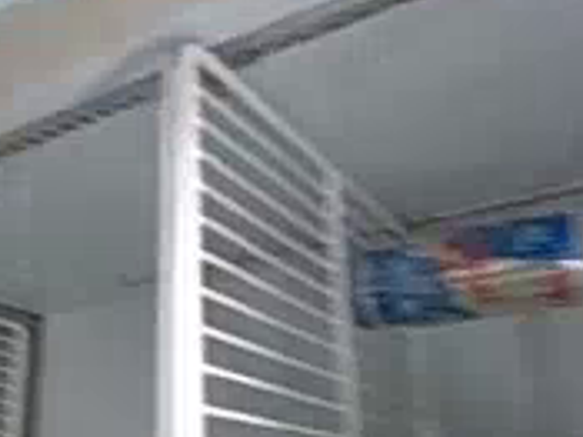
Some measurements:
camera range to the spot at pixel (144, 161): 475 millimeters
camera-to-spot at pixel (421, 1) distance: 348 millimeters
distance the spot at pixel (144, 161) to the spot at pixel (38, 318): 407 millimeters
